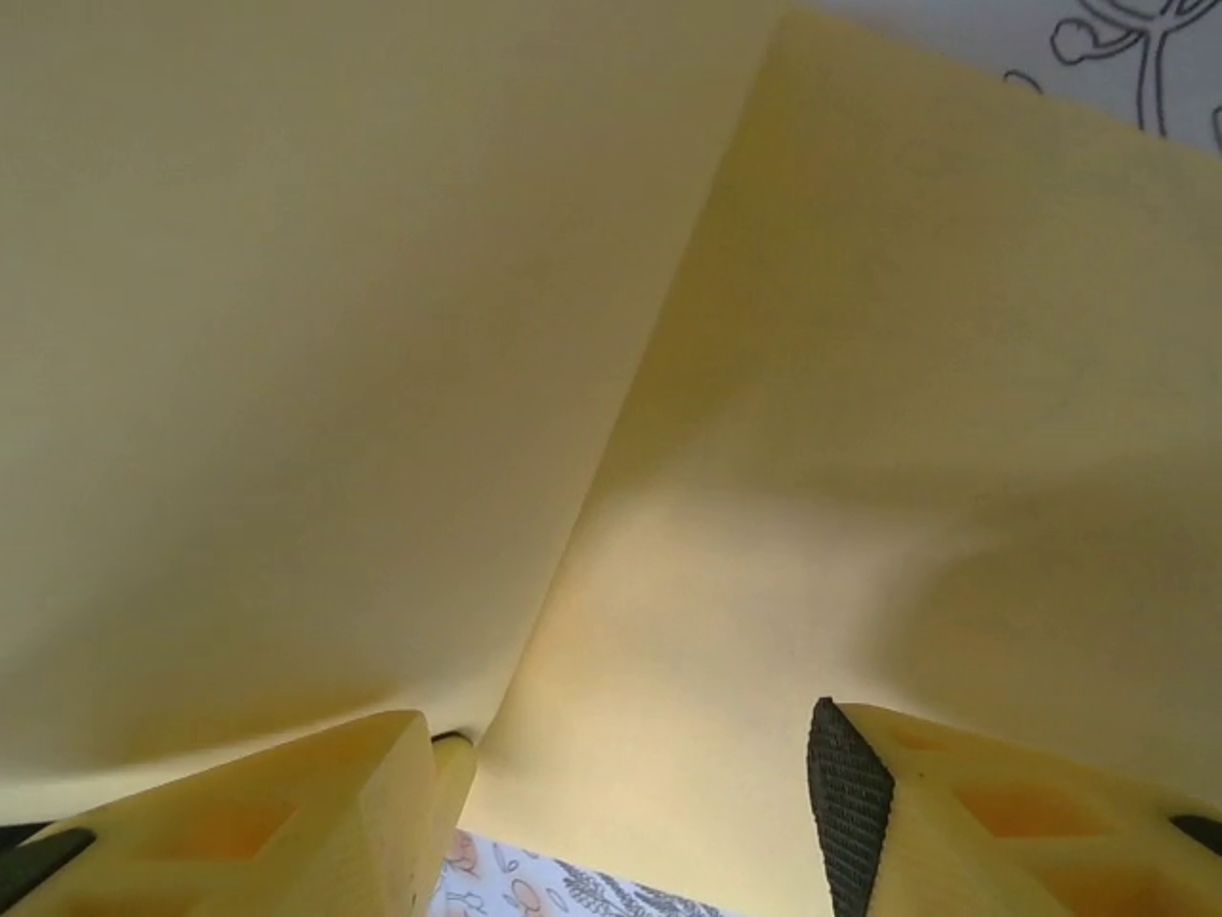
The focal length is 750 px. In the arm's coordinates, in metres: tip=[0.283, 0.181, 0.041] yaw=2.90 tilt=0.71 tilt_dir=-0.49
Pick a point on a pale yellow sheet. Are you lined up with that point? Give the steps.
Pale yellow sheet: at (909, 476)
Spot straight below the gripper: (748, 644)
Gap right in the picture ≈ 0.021 m
Gap up in the picture ≈ 0.031 m
Picture right, in the arm's axes = (cos(yaw), sin(yaw)) = (cos(2.90), sin(2.90)) = (-0.971, 0.239)
Picture up, in the arm's axes = (-sin(yaw), cos(yaw)) = (-0.239, -0.971)
Move = gap right · picture right + gap up · picture up = 0.021 · (-0.971, 0.239) + 0.031 · (-0.239, -0.971) = (-0.028, -0.025) m
Target = tip + move = (0.283, 0.181) + (-0.028, -0.025) = (0.255, 0.156) m
Length of the move = √((-0.028)² + (-0.025)²) = 0.038 m
Lined up (within 0.02 m)? 0.038 ≥ 0.02, so no
